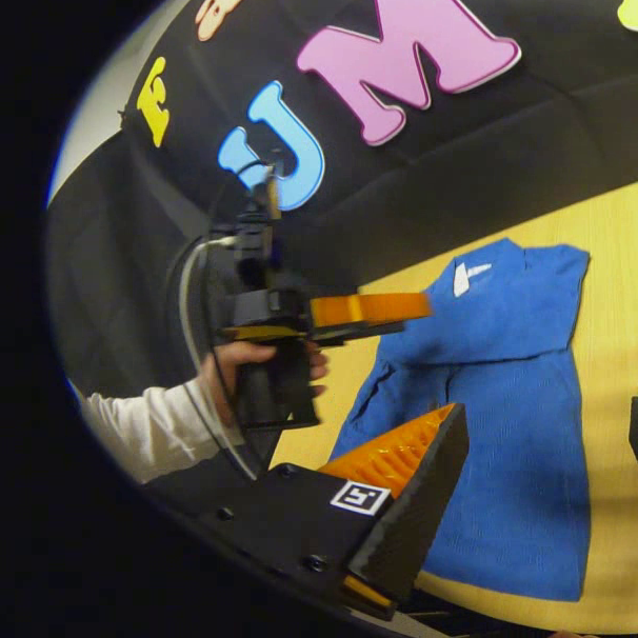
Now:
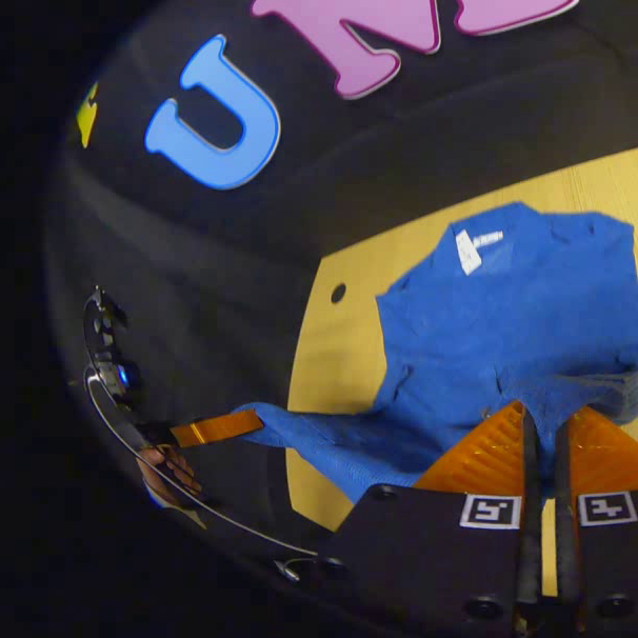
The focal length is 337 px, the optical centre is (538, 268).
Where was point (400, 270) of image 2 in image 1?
[412, 295]
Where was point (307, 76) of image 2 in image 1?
[341, 123]
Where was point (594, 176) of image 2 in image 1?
[575, 215]
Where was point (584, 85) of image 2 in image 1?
[549, 133]
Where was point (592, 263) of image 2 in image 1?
[545, 284]
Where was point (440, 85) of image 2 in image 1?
[436, 135]
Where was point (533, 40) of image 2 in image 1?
[500, 98]
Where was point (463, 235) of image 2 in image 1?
[462, 266]
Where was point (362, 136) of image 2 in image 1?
[387, 177]
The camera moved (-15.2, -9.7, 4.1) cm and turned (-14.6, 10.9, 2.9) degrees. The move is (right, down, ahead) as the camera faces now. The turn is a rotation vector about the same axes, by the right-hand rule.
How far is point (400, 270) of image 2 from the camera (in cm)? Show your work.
Match in image 1: (412, 295)
Lens distortion: too large to triangulate
Depth by eye ≈ 60.3 cm
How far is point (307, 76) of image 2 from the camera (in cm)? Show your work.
Match in image 1: (341, 123)
Lens distortion: too large to triangulate
Depth by eye ≈ 29.8 cm
